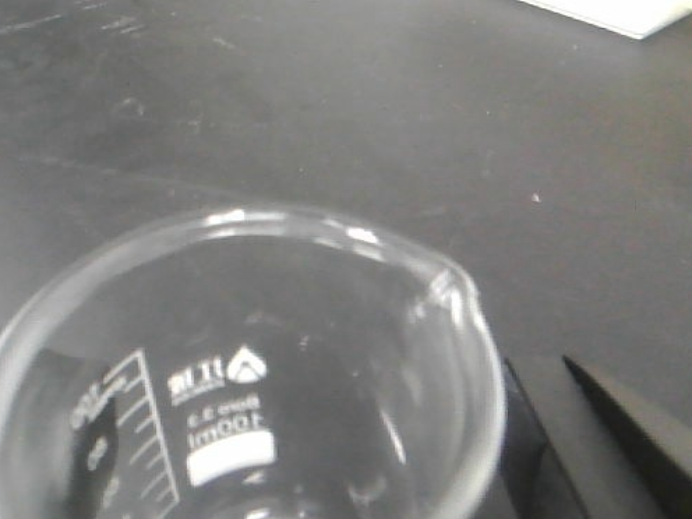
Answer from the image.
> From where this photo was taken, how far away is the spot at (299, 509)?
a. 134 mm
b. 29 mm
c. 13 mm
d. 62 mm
a.
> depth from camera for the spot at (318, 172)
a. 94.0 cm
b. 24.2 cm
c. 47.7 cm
b.
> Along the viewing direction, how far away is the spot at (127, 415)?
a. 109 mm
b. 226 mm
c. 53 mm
a.
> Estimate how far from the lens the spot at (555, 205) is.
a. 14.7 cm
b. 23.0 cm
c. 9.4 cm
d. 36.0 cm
b.
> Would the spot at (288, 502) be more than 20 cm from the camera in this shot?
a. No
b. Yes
a.
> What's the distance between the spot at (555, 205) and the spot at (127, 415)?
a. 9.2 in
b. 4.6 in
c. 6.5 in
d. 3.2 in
c.
